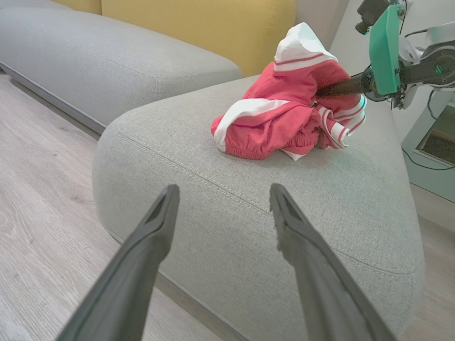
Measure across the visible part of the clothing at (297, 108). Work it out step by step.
Real size ≈ 17.2 cm
Edges: (256, 159), (337, 61)
Size in the image = √((337 − 256)² + (159 − 61)²) = 127 px
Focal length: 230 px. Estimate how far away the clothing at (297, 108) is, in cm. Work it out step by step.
Depth = focal length × real size / size in the image = 230 × 17.2 / 127 = 31.1 cm
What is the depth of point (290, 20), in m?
1.049
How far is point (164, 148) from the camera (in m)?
0.355
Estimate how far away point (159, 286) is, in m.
0.497
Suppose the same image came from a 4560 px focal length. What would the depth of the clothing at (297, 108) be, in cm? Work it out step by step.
Depth = focal length × real size / size in the image = 4560 × 17.2 / 127 = 617.6 cm
